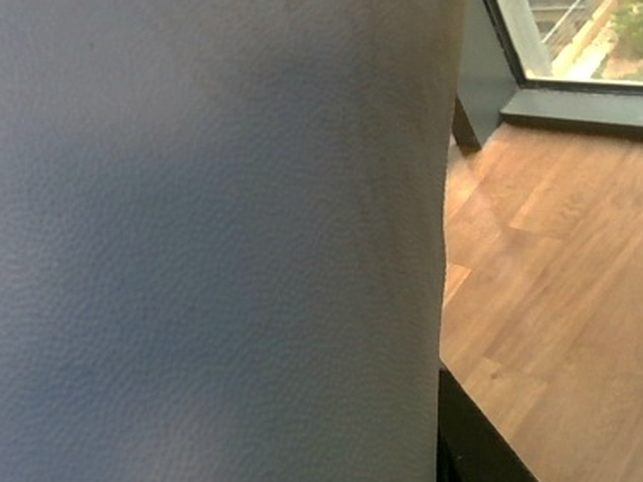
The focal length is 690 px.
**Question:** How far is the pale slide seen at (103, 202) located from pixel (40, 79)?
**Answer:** 1.3 cm

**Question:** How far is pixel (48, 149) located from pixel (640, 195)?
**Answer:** 111.6 cm

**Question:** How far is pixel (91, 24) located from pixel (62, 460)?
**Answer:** 4.0 cm

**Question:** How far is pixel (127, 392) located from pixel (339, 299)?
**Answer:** 2.2 cm

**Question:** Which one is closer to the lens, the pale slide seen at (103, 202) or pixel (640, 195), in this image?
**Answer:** the pale slide seen at (103, 202)

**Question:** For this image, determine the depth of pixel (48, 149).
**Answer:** 6.2 cm

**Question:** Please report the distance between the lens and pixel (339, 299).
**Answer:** 6.7 cm

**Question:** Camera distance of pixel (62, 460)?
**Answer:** 6.3 cm

